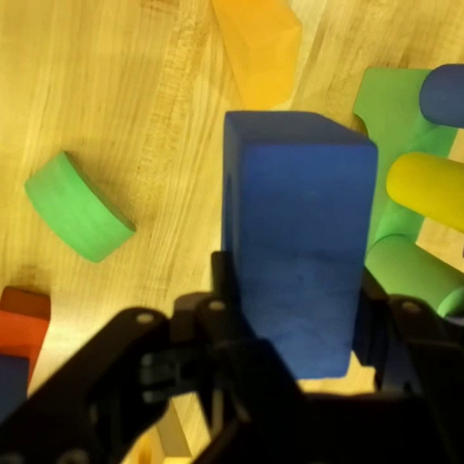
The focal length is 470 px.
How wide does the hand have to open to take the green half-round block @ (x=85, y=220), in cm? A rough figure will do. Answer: About 4 cm
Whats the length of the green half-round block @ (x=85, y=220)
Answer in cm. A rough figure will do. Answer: About 8 cm
